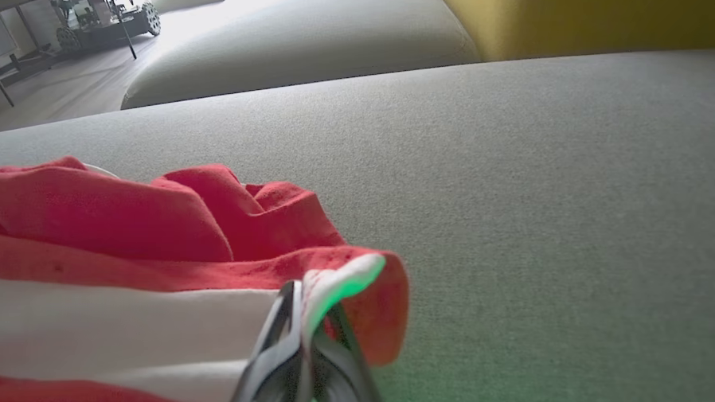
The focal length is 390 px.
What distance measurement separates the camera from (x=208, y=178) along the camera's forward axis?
16.8 cm

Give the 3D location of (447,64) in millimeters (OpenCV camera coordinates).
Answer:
(115, -178, 547)

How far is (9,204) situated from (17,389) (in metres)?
0.075

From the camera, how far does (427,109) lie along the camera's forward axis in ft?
0.956

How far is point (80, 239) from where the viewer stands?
0.465 ft

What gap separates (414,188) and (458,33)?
0.437m

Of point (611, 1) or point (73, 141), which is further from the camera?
point (611, 1)

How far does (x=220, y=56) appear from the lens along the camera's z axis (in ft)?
1.894

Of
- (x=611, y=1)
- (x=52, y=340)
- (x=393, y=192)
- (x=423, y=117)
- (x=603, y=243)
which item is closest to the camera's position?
(x=52, y=340)

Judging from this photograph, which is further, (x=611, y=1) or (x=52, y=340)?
(x=611, y=1)

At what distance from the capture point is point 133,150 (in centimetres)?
29.7

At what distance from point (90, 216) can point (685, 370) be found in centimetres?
21.4

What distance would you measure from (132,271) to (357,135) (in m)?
0.173

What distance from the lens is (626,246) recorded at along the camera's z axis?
0.572 ft

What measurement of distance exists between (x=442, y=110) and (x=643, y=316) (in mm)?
177

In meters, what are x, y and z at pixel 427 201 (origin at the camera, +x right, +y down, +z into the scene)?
(0.034, 0.000, 0.205)

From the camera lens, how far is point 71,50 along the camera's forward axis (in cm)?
234.6

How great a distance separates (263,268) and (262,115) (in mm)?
213

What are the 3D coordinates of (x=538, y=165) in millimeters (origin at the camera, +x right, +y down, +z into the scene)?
(94, -18, 222)

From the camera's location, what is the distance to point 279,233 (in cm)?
15.8

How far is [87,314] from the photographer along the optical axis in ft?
0.406

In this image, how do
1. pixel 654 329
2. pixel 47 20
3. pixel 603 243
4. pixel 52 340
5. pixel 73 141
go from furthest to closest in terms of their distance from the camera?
pixel 47 20 > pixel 73 141 > pixel 603 243 > pixel 654 329 > pixel 52 340

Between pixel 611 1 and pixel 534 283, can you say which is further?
pixel 611 1
